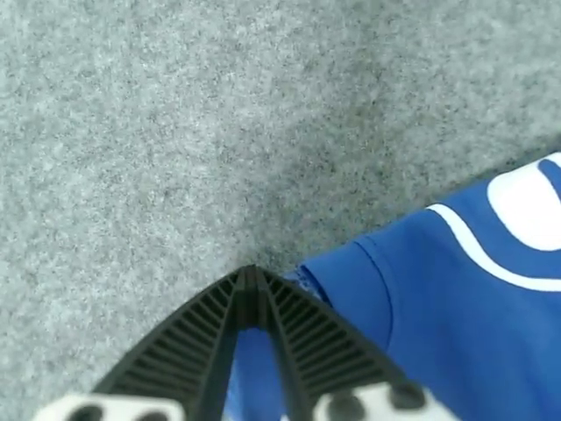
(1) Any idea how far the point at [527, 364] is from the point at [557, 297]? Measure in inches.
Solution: 0.9 in
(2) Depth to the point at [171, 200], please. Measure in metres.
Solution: 0.172 m
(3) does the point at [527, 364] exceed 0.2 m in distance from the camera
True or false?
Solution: False
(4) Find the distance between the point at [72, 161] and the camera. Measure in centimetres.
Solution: 17.8 cm
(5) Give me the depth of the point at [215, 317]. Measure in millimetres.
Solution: 105 mm
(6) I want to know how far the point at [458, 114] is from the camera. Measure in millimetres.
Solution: 162 mm
